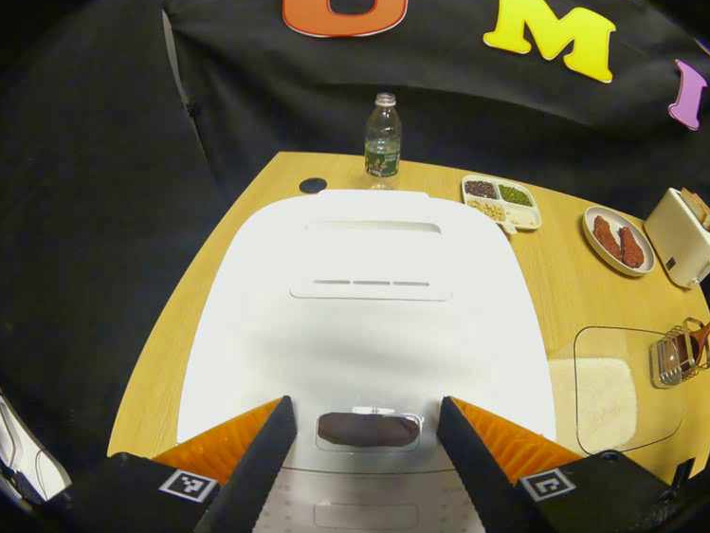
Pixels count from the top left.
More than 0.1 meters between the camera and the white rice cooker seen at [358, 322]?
Yes
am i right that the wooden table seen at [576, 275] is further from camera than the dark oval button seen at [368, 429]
Yes
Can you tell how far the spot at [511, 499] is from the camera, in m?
Approx. 0.056 meters
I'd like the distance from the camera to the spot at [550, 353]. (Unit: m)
Approx. 0.301 meters
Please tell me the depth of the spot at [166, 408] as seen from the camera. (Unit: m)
Approx. 0.266 meters
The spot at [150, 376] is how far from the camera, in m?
Approx. 0.292 meters
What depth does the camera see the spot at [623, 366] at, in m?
Approx. 0.261 meters
